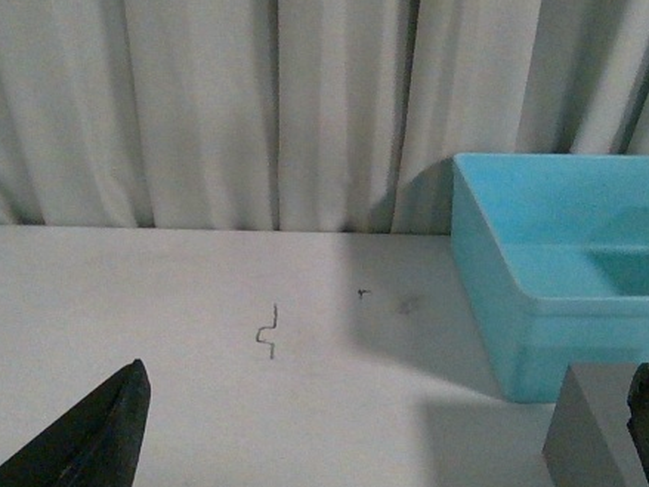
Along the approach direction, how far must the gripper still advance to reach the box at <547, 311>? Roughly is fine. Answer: approximately 23 cm
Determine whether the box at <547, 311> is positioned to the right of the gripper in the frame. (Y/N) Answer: Y
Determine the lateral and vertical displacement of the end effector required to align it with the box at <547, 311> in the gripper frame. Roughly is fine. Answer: 13 cm to the right, then 15 cm down
